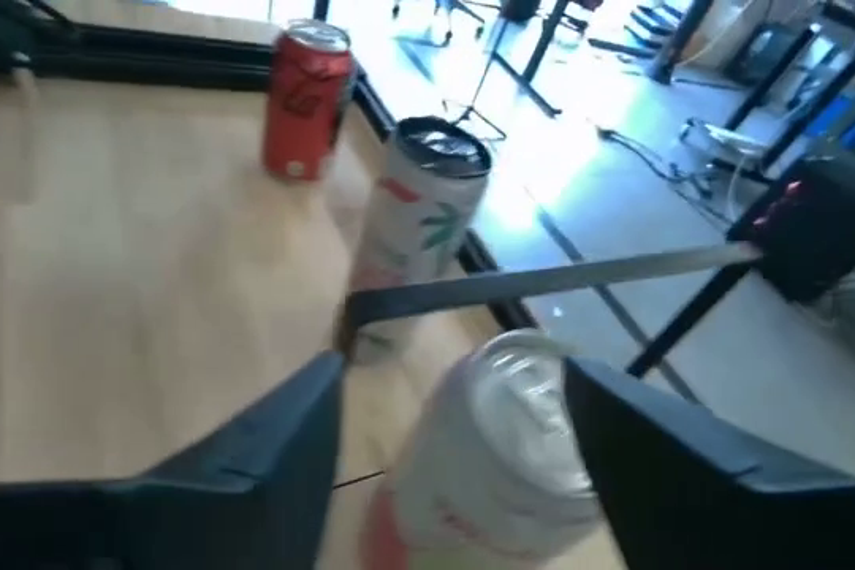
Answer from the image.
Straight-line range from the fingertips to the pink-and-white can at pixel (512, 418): 4.3 cm.
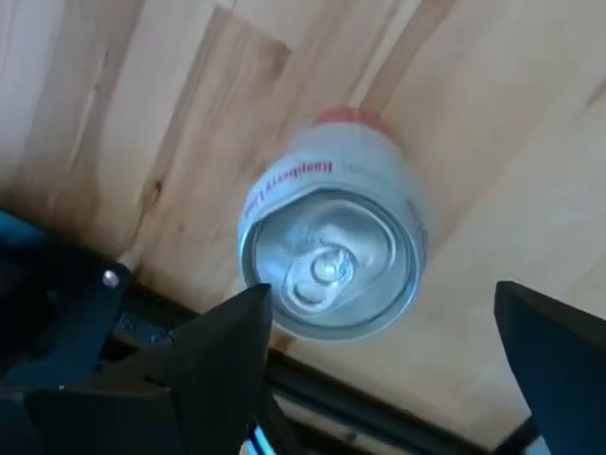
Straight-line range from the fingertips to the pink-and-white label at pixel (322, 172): 4.3 cm.
